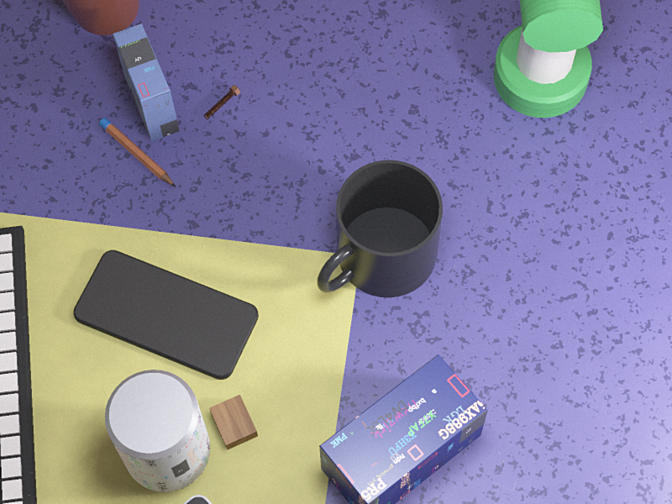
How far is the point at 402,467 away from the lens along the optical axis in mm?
1153

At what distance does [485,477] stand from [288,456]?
0.168 m

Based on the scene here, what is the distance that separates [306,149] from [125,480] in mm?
350

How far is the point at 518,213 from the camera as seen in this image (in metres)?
1.323

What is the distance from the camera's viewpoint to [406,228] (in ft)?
4.309

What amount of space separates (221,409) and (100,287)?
162 millimetres

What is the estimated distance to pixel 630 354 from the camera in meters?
1.267

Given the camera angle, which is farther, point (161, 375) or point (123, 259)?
point (123, 259)

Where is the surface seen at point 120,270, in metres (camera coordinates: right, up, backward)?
(-0.193, -0.017, -1.295)

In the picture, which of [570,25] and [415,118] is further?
[415,118]

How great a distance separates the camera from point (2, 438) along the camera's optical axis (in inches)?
48.21

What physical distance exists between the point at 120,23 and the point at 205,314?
0.312 meters

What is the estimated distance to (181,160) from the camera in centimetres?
134.9

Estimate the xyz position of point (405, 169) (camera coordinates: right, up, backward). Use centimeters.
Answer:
(6.0, 7.1, -124.5)

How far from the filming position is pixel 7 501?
47.48 inches

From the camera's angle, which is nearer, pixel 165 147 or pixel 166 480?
pixel 166 480

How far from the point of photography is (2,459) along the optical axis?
122.1cm
